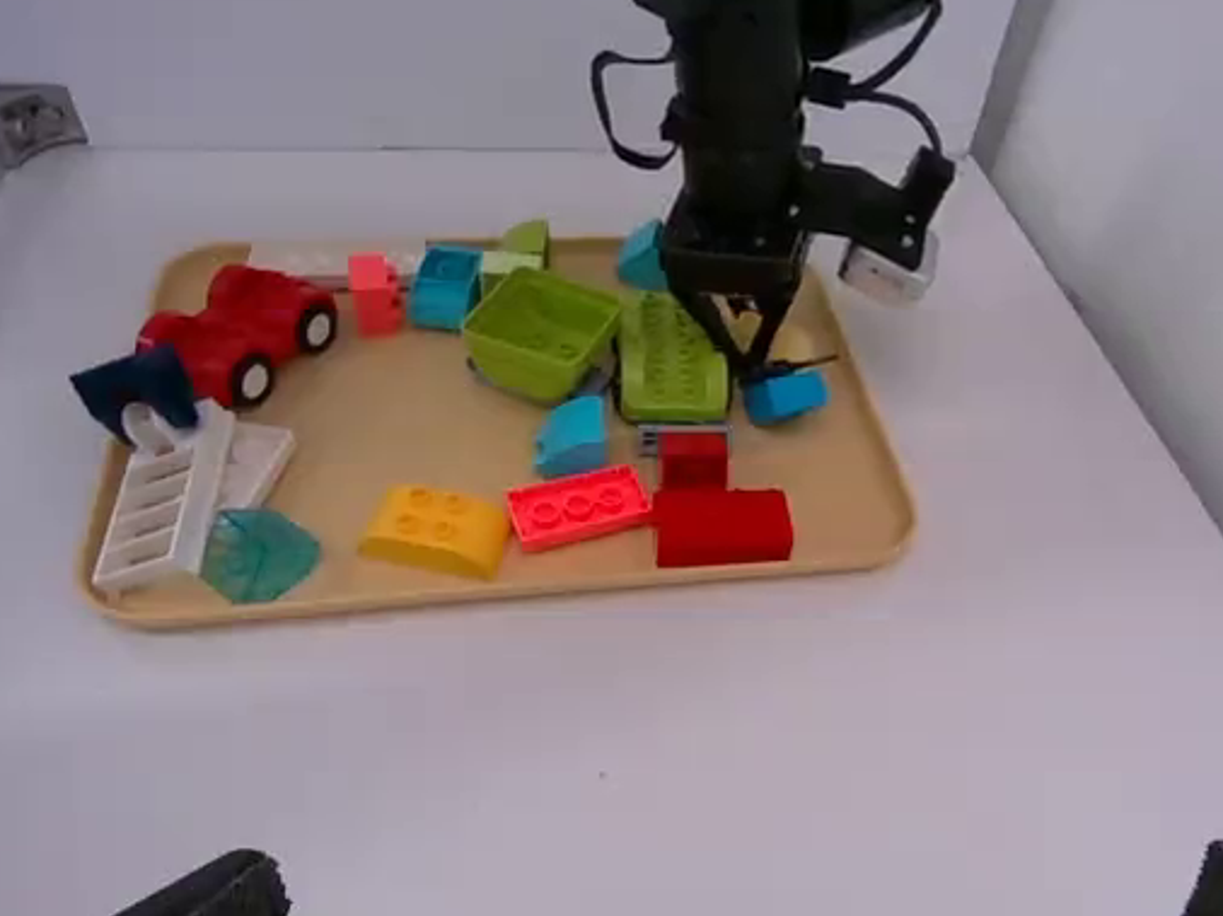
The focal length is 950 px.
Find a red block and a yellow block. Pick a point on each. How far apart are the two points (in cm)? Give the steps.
Red block: at (704, 528), depth ~ 44.1 cm
Yellow block: at (441, 530), depth ~ 41.8 cm
Gap across the image ~ 11.6 cm
Depth gap = 44.1 - 41.8 = 2.3 cm
Straight-line distance = sqrt(gap across the image**2 + depth gap**2) = sqrt(11.6**2 + 2.3**2) = 11.8 cm
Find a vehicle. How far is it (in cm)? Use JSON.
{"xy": [264, 317], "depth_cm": 48.2}
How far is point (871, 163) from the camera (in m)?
0.723
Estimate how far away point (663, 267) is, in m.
0.459
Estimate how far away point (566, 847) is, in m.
0.361
